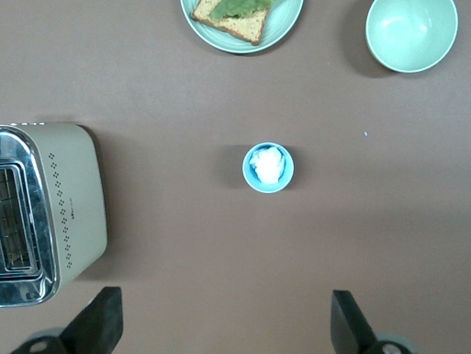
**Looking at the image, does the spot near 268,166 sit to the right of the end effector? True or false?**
True.

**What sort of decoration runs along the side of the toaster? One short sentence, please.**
It has rows of small dark marks on its pale side.

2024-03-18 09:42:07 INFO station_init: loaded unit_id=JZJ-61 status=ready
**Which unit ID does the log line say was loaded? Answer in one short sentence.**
The loaded unit ID was JZJ-61.

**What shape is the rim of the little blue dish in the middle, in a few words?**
Round, like a circle

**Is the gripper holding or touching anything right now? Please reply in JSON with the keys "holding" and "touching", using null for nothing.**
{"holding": null, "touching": null}

